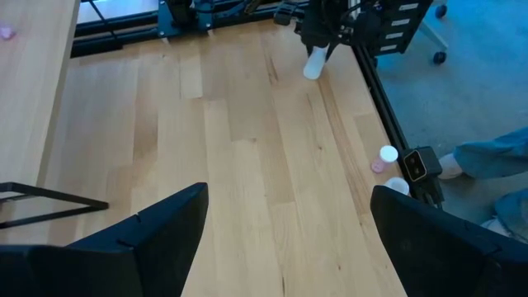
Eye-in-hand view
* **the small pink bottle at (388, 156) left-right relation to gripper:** Right
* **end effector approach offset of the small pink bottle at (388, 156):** 0.281 metres
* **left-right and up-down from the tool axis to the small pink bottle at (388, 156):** 0.174 metres right and 0.091 metres down
